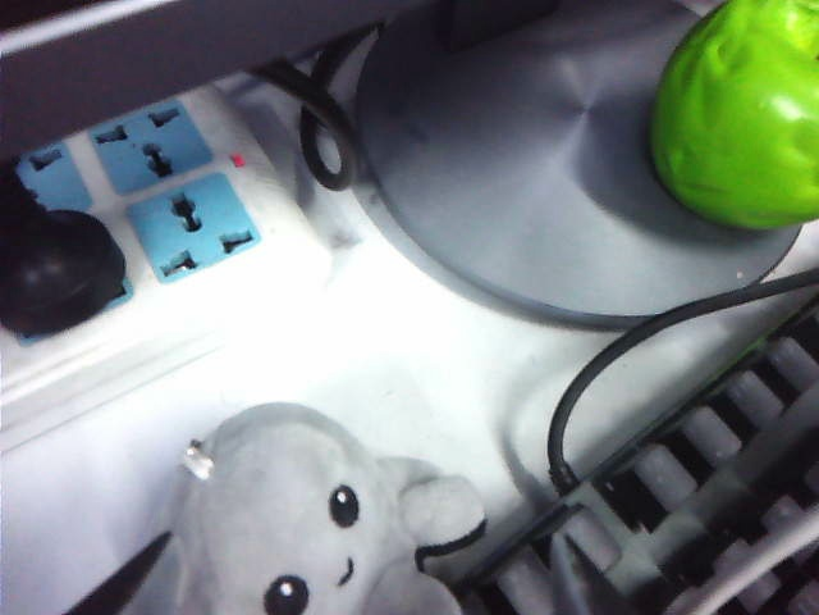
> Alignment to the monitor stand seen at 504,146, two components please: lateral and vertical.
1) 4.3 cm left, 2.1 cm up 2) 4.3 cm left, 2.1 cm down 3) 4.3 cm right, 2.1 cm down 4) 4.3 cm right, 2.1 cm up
4
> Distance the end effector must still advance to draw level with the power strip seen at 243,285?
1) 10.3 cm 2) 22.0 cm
1
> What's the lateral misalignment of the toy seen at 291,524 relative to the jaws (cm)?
1.8 cm left
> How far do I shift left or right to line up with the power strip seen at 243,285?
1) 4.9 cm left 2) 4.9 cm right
1
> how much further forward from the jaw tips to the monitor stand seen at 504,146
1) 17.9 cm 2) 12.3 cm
1
